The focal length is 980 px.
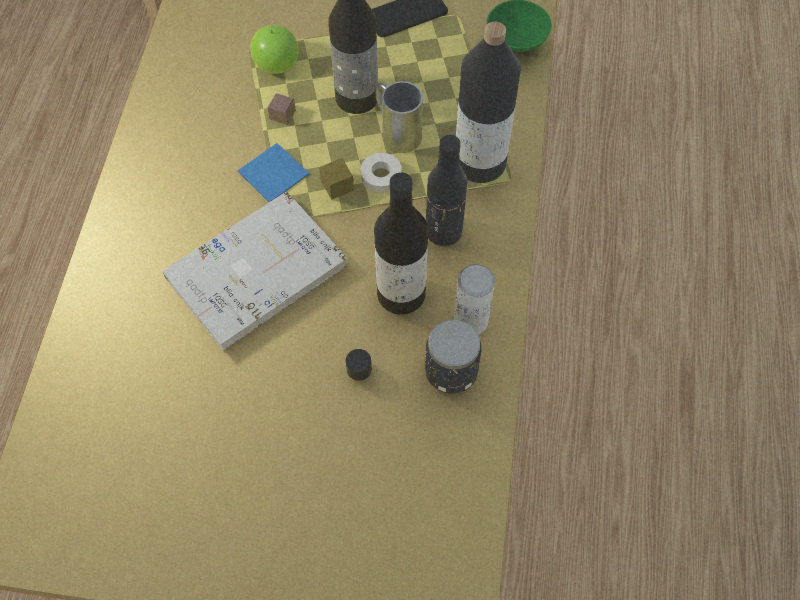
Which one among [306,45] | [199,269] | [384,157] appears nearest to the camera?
[199,269]

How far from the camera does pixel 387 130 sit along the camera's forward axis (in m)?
1.630

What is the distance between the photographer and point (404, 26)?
1.791m

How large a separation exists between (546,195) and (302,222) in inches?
42.08

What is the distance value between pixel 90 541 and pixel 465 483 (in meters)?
0.526

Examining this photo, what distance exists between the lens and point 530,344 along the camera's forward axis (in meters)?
2.296

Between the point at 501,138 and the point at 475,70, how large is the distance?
0.493 feet

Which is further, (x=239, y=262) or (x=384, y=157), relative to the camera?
(x=384, y=157)

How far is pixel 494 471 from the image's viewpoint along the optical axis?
1404 mm

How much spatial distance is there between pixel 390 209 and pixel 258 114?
19.47 inches

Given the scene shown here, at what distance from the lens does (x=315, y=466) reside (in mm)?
1408

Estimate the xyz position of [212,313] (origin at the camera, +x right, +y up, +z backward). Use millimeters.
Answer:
(-285, -21, -1498)

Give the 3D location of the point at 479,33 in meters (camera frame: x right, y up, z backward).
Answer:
(0.145, 0.486, -1.796)

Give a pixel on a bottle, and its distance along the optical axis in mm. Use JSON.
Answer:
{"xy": [487, 105], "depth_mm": 1461}

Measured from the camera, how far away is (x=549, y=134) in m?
2.585

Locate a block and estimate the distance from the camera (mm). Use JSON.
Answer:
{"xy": [336, 178], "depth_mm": 1592}

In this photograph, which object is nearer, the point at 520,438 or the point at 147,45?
the point at 147,45

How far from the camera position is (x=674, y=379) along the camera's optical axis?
2.253 meters

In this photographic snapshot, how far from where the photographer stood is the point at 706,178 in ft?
8.259
